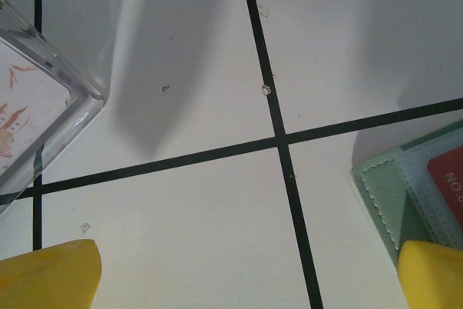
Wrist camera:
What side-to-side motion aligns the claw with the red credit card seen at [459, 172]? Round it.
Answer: Right: 7 centimeters.
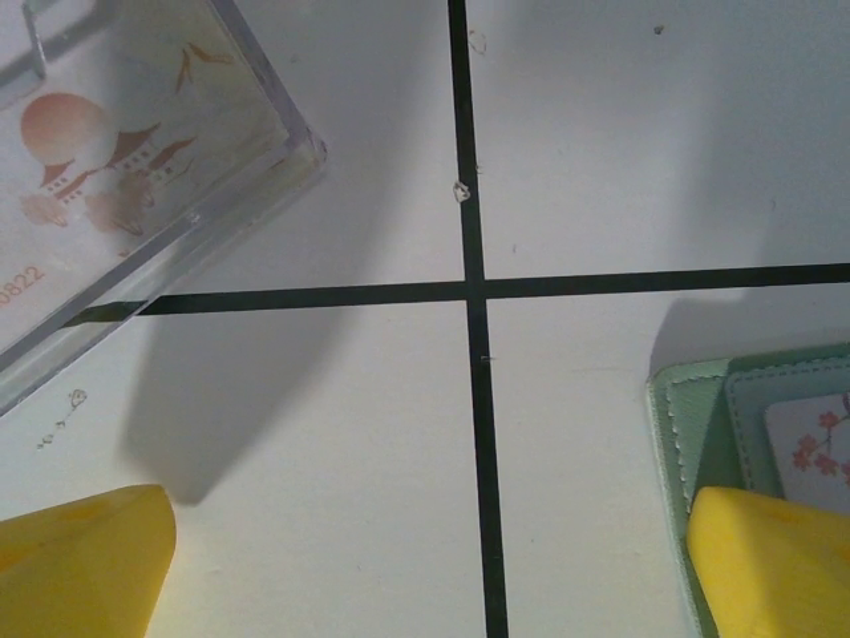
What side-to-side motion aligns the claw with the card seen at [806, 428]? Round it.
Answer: Right: 7 centimeters.
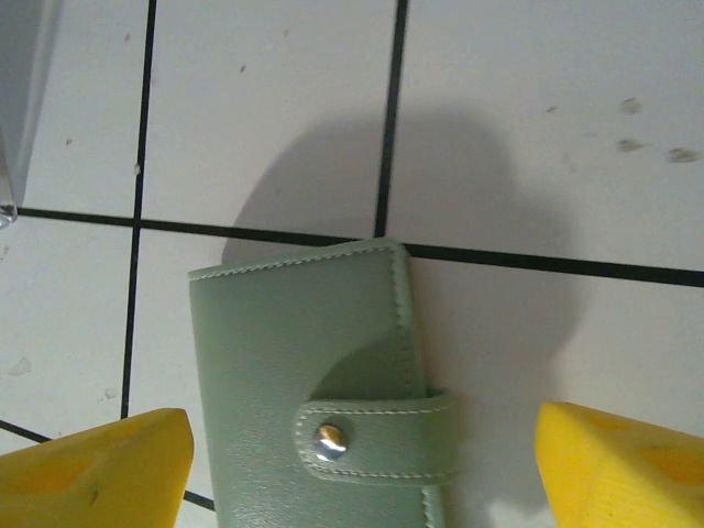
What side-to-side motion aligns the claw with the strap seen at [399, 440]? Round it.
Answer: Right: 1 centimeter.
